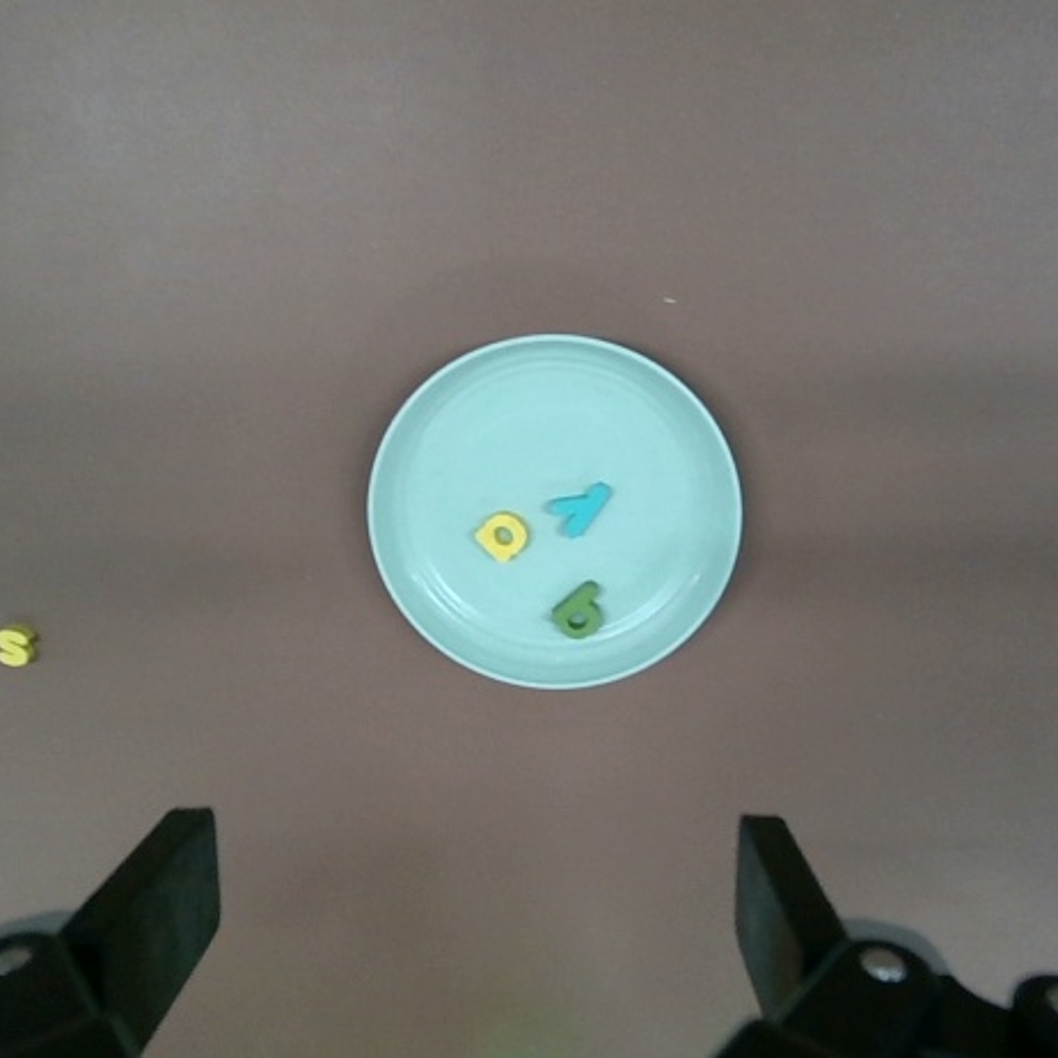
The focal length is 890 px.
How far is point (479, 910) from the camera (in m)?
0.588
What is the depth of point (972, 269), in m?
0.442
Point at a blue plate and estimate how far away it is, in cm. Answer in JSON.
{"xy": [550, 472], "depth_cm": 48.4}
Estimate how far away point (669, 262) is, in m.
0.451
